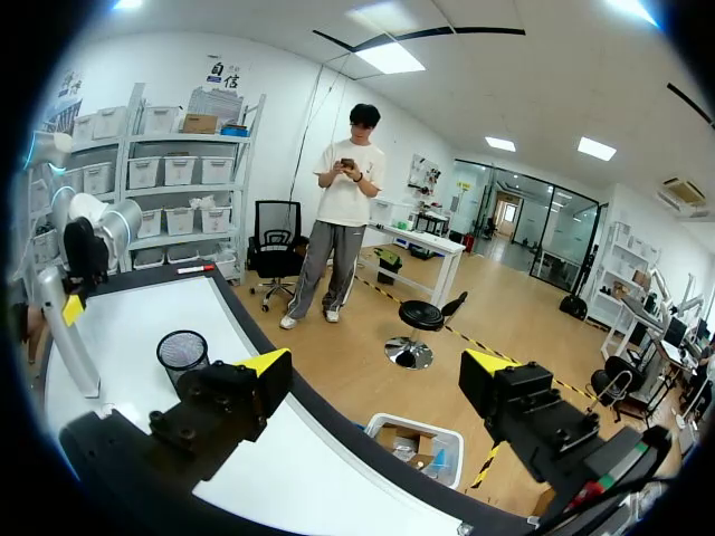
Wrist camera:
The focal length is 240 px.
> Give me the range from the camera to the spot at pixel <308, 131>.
Roughly 234.2 cm.
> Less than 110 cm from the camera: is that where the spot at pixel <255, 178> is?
No
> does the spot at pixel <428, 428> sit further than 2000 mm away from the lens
No
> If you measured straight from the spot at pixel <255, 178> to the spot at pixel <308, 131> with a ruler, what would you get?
It's about 85.1 cm.
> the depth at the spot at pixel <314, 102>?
Roughly 221.7 cm.
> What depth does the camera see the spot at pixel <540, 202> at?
466.8 cm or so.
